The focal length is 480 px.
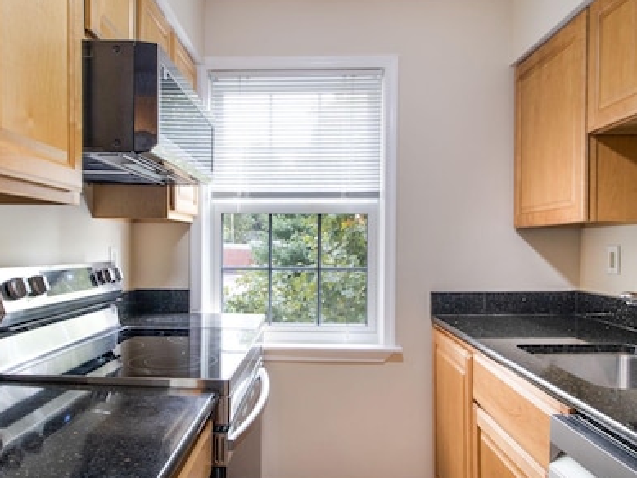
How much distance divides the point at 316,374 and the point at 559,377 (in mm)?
1255

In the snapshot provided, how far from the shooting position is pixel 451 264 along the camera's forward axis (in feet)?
7.84

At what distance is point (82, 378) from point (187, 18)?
5.08 feet

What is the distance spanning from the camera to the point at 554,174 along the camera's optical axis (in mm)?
2072

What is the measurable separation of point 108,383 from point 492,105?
2.09 m

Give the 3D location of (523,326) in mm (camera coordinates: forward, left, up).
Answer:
(2098, -836, -363)

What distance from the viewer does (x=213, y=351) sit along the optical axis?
1487mm

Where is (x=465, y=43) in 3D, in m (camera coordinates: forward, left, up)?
(2.39, -0.69, 0.94)

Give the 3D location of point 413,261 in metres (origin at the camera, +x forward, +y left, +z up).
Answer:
(2.38, -0.44, -0.11)

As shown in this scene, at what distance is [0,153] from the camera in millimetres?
772

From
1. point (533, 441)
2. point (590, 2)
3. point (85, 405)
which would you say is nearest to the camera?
point (85, 405)

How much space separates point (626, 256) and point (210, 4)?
7.15 feet

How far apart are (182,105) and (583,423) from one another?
1.29m

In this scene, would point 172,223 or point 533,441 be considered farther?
point 172,223

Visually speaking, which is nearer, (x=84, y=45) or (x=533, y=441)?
(x=84, y=45)

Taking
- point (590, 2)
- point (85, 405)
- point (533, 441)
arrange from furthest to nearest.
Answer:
point (590, 2) → point (533, 441) → point (85, 405)

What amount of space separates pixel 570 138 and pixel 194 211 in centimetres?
158

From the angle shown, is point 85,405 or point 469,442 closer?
point 85,405

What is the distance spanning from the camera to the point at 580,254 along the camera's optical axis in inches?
95.6

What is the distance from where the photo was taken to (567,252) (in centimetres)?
242

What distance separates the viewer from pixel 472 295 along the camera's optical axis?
239 cm

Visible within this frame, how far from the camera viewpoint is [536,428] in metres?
1.35

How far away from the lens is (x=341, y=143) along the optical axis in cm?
242
